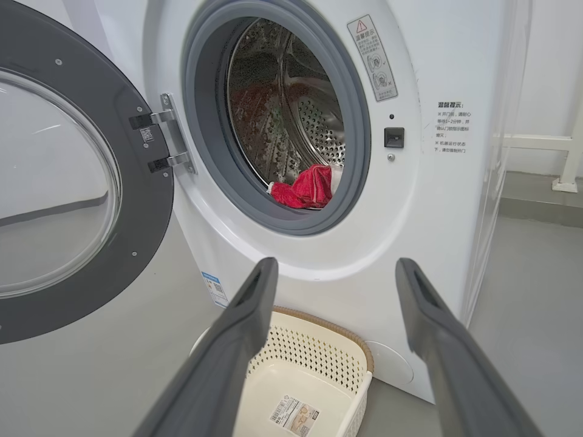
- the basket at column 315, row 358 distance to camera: 544 millimetres
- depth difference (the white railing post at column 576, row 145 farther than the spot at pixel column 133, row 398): 152 millimetres
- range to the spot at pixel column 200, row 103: 479 millimetres
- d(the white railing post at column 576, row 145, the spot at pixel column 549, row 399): 733 millimetres
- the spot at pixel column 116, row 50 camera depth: 487 millimetres
